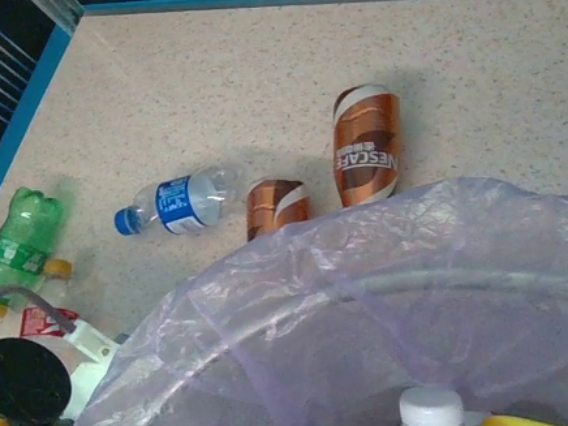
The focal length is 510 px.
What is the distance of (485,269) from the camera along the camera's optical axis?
0.141 meters

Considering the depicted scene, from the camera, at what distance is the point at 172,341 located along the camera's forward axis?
0.170 metres

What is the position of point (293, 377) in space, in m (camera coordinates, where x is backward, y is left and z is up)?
(-0.197, -0.004, -0.064)

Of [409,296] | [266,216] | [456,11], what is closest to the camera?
[409,296]

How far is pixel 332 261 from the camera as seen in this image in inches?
6.11

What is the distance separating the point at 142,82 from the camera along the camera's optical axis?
2.229 feet

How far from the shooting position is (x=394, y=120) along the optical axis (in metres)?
0.460

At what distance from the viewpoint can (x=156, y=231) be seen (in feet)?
1.863

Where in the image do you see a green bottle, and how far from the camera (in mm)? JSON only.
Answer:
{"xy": [22, 240], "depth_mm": 584}

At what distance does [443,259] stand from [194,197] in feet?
1.227

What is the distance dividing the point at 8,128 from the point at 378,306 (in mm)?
779

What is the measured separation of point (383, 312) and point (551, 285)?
0.048 meters

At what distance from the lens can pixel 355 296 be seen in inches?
6.27

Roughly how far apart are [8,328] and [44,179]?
210 mm

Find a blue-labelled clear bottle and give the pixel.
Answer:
(175, 202)

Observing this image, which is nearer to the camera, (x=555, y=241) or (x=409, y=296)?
(x=555, y=241)

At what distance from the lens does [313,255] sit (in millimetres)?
157

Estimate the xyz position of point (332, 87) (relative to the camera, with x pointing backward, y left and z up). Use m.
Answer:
(-0.555, -0.050, 0.130)

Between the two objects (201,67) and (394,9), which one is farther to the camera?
(201,67)

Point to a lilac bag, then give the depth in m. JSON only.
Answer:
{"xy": [403, 263], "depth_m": 0.149}
